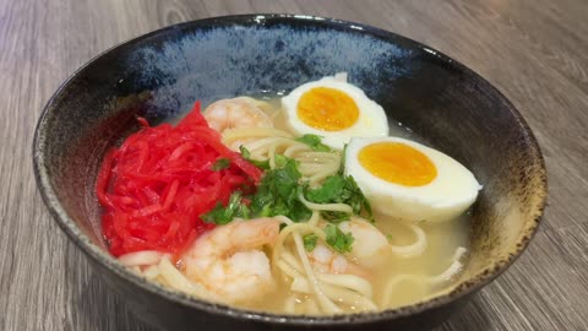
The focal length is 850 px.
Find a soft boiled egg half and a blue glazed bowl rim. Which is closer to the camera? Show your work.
Soft boiled egg half: at (409, 179), depth: about 37.0 cm
Blue glazed bowl rim: at (256, 315), depth: about 26.0 cm
Depths: 26.0 < 37.0
Answer: blue glazed bowl rim
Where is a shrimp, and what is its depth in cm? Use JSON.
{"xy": [234, 260], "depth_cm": 32.3}
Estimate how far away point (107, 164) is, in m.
0.36
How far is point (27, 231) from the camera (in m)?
0.36
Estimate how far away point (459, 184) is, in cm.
36.8
